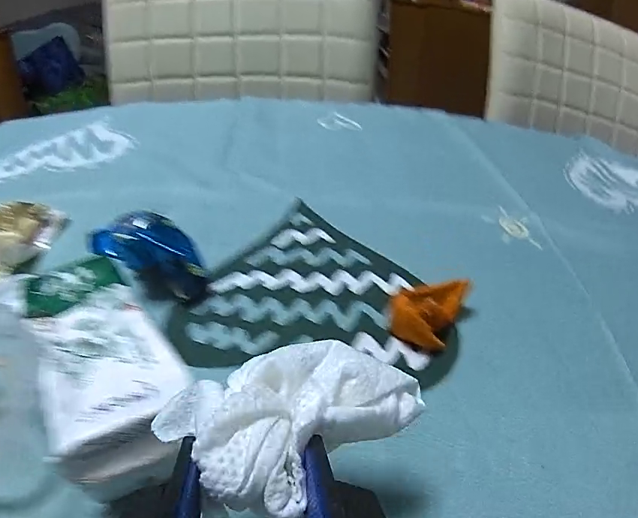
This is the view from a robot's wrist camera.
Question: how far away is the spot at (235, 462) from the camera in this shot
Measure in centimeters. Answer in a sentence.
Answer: The camera sees the spot at (235, 462) at a depth of 10.0 centimeters.

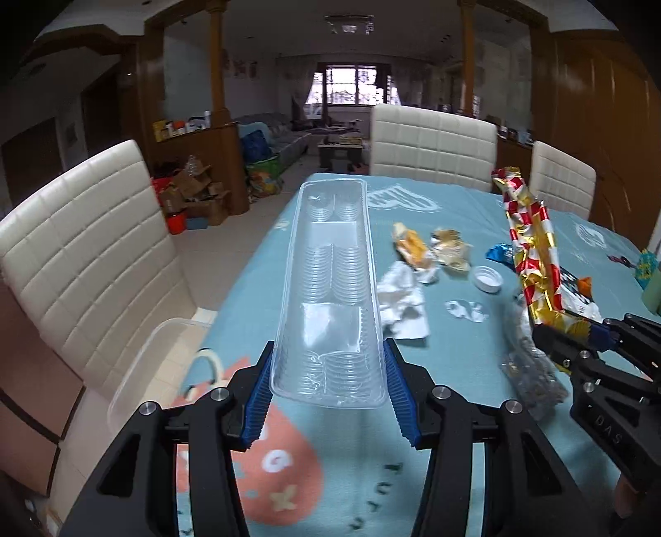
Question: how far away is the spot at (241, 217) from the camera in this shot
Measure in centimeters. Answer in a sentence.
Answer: The camera sees the spot at (241, 217) at a depth of 217.7 centimeters.

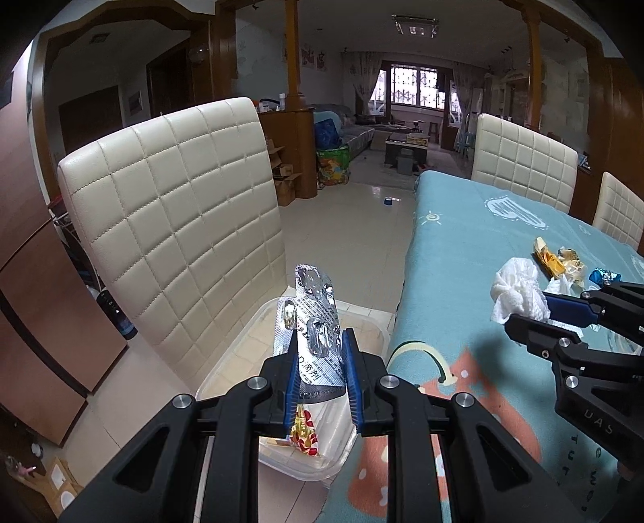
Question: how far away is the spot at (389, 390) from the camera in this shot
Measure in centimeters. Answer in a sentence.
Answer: The camera sees the spot at (389, 390) at a depth of 7.2 centimeters.

